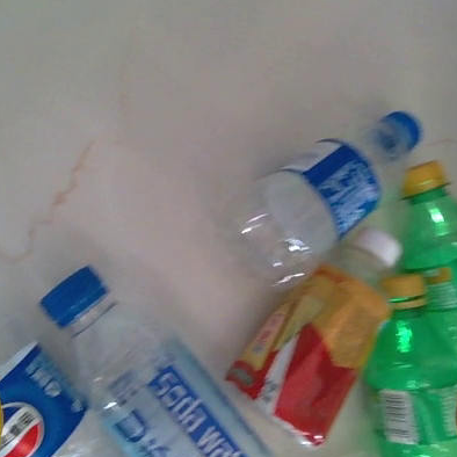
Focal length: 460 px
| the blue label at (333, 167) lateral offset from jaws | 6.2 centimeters to the right |
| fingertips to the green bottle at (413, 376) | 21.0 centimeters |
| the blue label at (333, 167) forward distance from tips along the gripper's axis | 18.1 centimeters |
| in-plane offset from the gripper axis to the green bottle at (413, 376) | 11.0 centimeters to the right, 11.9 centimeters down |
